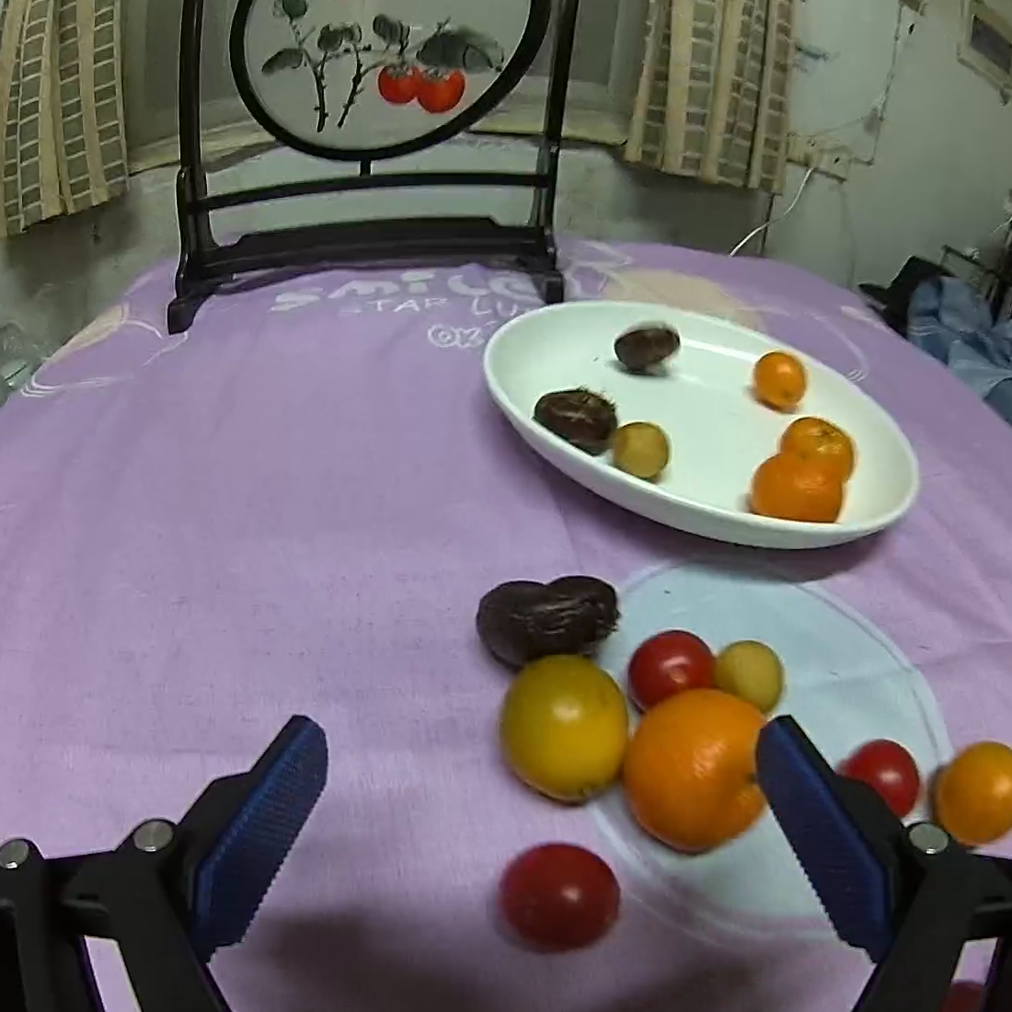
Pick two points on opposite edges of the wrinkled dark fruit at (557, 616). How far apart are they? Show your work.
Physical span ≈ 4.4 cm
Edge pixels: (478, 631), (616, 605)
Span in the image = √((616 − 478)² + (631 − 605)²) = 140 px
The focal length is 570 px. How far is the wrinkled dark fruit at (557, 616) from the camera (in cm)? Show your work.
Distance from the camera = focal length × physical span / span in the image = 570 × 4.4 / 140 = 17.9 cm
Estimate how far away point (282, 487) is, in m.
0.245
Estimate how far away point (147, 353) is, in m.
0.340
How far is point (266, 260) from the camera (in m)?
0.436
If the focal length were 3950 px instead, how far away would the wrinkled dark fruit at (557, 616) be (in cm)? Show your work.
Distance from the camera = focal length × physical span / span in the image = 3950 × 4.4 / 140 = 124.1 cm
